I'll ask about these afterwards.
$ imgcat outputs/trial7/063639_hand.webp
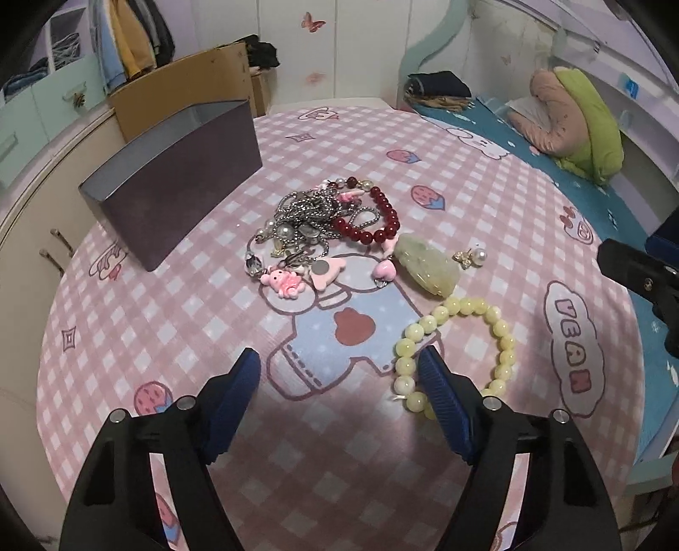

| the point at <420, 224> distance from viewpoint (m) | 0.175 |
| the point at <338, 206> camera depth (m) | 0.165 |
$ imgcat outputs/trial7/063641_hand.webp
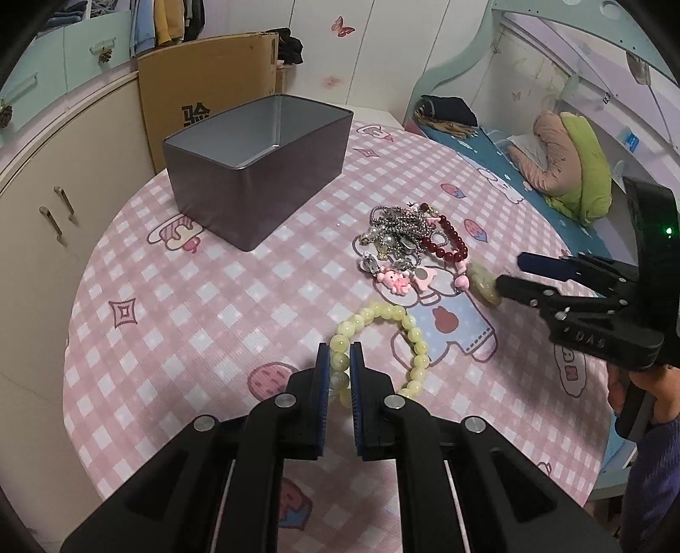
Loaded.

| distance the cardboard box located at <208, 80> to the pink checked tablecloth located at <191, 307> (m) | 0.813 |
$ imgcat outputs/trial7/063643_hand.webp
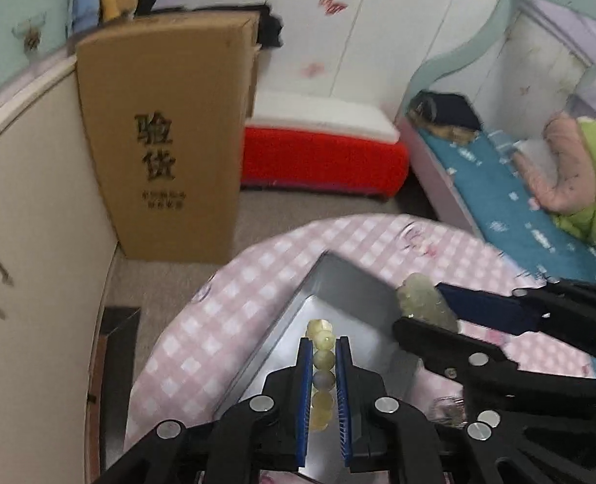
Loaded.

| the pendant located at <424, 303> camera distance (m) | 0.135 |
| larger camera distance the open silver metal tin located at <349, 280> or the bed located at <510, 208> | bed |
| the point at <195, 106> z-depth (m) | 0.664 |
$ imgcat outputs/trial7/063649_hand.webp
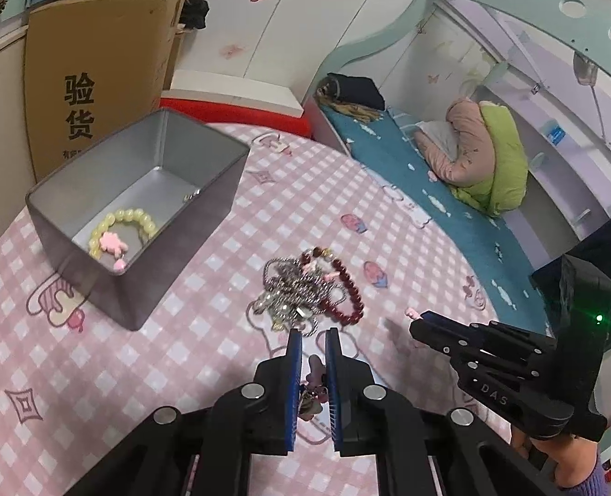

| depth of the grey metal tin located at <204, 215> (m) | 0.185 |
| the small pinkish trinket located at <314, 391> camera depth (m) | 0.114 |
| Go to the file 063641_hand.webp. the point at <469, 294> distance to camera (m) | 0.193 |
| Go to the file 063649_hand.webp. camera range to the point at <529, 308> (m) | 1.015 |
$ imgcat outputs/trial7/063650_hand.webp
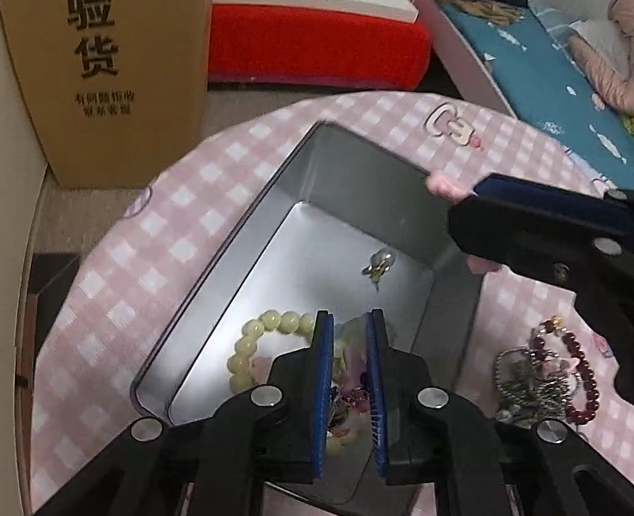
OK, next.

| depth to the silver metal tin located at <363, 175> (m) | 0.190 |
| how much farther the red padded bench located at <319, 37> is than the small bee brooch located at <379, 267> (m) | 0.857 |
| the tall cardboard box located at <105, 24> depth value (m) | 0.572 |
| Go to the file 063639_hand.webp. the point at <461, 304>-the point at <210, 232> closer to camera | point at <461, 304> |
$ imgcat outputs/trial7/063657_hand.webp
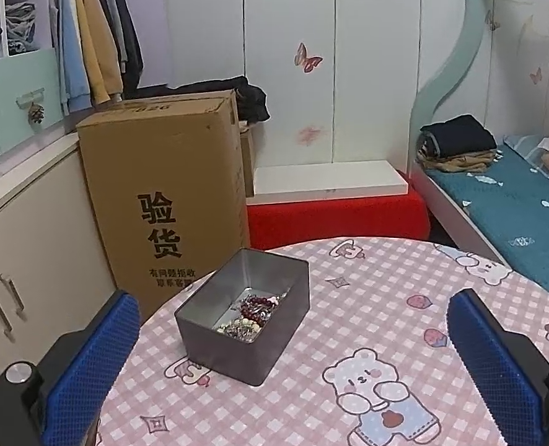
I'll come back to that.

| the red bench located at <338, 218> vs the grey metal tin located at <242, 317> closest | grey metal tin |
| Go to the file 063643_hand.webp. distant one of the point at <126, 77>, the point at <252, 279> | point at <126, 77> |
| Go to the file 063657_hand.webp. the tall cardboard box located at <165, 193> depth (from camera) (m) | 1.073 |
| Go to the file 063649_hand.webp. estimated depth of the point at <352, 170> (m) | 0.393 |
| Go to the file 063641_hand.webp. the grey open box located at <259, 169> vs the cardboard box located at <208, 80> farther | cardboard box |
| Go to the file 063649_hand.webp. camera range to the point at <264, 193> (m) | 0.287 |
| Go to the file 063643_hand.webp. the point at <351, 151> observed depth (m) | 1.241 |
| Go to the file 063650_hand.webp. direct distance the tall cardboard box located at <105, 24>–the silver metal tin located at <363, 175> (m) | 0.707 |
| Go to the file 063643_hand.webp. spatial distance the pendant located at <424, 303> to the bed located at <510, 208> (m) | 1.207 |
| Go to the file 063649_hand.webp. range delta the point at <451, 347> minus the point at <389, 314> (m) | -0.070 |
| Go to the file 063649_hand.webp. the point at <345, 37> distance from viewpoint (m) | 1.241 |
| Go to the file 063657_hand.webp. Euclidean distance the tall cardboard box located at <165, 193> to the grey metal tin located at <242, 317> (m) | 0.696 |
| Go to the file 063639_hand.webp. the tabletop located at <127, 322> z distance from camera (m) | 0.131 |
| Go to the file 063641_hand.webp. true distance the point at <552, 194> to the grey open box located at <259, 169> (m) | 1.538 |
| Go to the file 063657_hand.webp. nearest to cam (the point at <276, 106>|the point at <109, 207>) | point at <109, 207> |
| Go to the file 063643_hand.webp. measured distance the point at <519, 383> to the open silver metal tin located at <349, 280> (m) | 0.163 |
